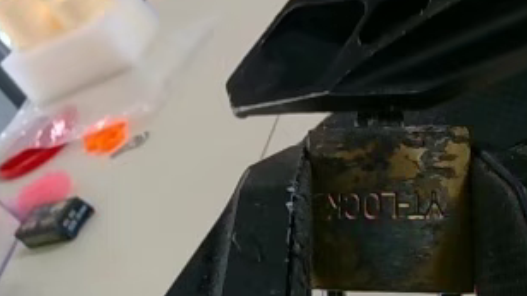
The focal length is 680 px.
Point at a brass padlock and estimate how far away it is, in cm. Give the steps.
Pixel: (389, 183)
Endpoints: (388, 127), (392, 289)
Size in pixels = sqrt((392 - 388)^2 + (289 - 127)^2) = 162 px
Actual size: about 2.2 cm
Depth = focal length * actual size / size in pixels = 680 * 2.2 / 162 = 9.2 cm
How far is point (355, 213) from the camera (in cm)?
9.3
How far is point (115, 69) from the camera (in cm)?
61.9
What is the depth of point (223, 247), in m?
0.073
